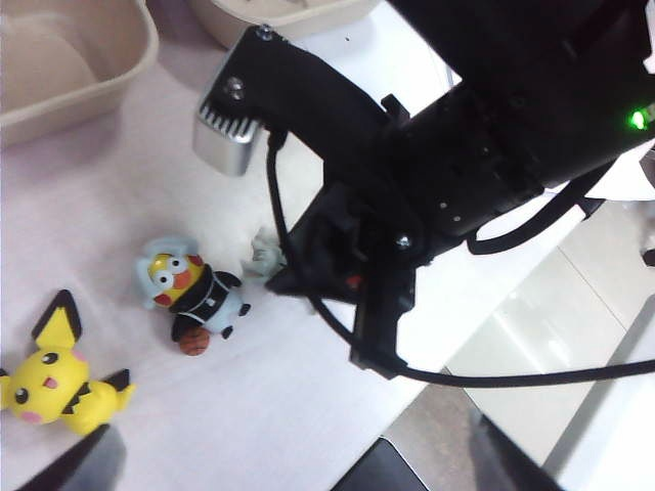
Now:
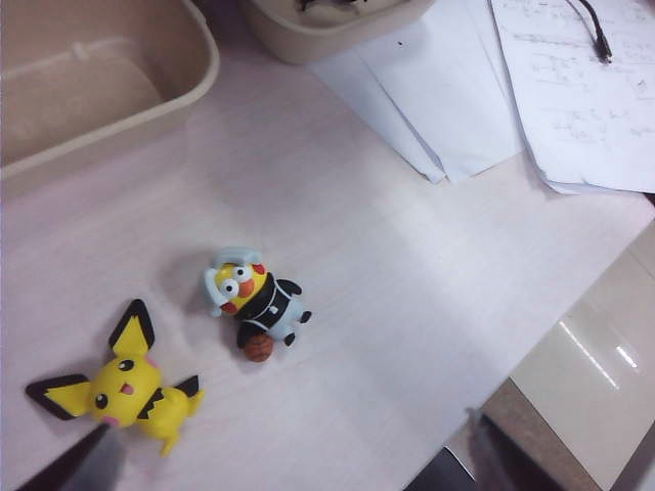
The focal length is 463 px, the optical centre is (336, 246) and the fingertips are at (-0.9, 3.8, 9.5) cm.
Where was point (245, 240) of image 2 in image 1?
[182, 230]
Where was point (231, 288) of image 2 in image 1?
[166, 280]
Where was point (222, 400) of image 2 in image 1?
[155, 394]
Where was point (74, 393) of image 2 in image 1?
out of view
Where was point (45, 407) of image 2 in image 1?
out of view
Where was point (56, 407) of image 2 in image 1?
out of view
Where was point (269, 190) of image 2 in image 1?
[209, 180]
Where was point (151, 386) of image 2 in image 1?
[77, 380]
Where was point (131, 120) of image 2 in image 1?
[60, 100]
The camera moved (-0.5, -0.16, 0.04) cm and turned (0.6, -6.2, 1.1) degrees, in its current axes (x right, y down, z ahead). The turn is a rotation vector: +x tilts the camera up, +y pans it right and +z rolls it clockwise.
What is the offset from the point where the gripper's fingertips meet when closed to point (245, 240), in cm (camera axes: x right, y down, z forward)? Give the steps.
Same point in image 1: (182, 230)
Lens distortion: small
Corrected for the turn = (182, 230) rotated by (-0.6, 6.2, -1.1) degrees = (236, 238)
Shift in x = 236 − 245 = -9 px, too small to triangulate
Estimated depth ≈ 28.2 cm
Right of the camera = (x − centre x) × depth / focal length = (245 − 336) × 28.2 / 463 = -5.5 cm
Down from the camera = (y − centre y) × depth / focal length = (240 − 246) × 28.2 / 463 = -0.4 cm
From the fingertips = (right, down, depth) − fingertips = (-5.5, -0.4, 28.2) − (-0.9, 3.8, 9.5) = (-4.6, -4.2, 18.7) cm
Would the fingertips close on that exact spot? no
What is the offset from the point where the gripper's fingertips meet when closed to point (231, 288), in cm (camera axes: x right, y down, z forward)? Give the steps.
Same point in image 1: (166, 280)
Lens distortion: small
Corrected for the turn = (166, 280) rotated by (-0.6, 6.2, -1.1) degrees = (221, 286)
Shift in x = 221 − 231 = -10 px
Pixels from centre = 221 − 336 = -115 px
Depth = (focal length × move right − pixels from centre × move ahead) / shift = (463 × (-0.5) − (-115) × 0.04) / (-10) = (-231.5 − (-4.6)) / (-10) = -226.9 / (-10) = 22.7 cm
Right of the camera = (x − centre x) × depth / focal length = (231 − 336) × 22.7 / 463 = -5.1 cm
Down from the camera = (y − centre y) × depth / focal length = (288 − 246) × 22.7 / 463 = 2.1 cm
From the fingertips = (right, down, depth) − fingertips = (-5.1, 2.1, 22.7) − (-0.9, 3.8, 9.5) = (-4.2, -1.7, 13.2) cm
Would the fingertips close on that exact spot? no
